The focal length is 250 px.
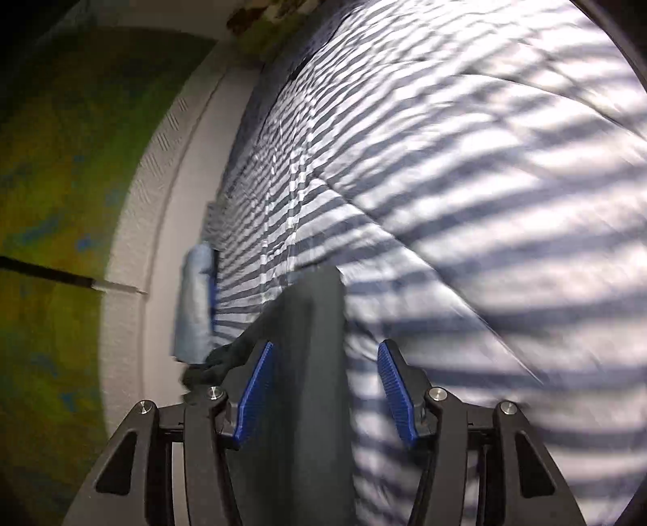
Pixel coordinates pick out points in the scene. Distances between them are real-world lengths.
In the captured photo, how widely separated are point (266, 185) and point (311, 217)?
177 millimetres

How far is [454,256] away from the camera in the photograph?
94 millimetres

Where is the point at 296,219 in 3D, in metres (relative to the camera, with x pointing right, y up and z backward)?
(-0.026, 0.056, -0.226)

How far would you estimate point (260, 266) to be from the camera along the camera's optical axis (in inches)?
11.52

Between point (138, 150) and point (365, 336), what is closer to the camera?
point (365, 336)

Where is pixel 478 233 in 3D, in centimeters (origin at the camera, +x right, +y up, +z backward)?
(6.2, 1.9, -8.5)

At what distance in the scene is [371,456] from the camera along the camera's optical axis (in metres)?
0.11

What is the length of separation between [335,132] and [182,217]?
2.841 ft

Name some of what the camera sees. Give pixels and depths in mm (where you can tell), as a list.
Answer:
- light blue rolled cloth (196,300): 446 mm
- dark pants (307,364)

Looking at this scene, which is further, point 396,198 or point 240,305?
point 240,305

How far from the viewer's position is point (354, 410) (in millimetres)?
129

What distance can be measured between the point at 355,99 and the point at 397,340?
194mm

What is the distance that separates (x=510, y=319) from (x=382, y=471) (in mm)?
100

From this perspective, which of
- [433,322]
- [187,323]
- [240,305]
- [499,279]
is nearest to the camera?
[499,279]

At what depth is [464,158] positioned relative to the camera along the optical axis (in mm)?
91

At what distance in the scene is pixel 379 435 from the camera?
0.11 meters

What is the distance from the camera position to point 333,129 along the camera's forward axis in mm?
197

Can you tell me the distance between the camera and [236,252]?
41.5cm
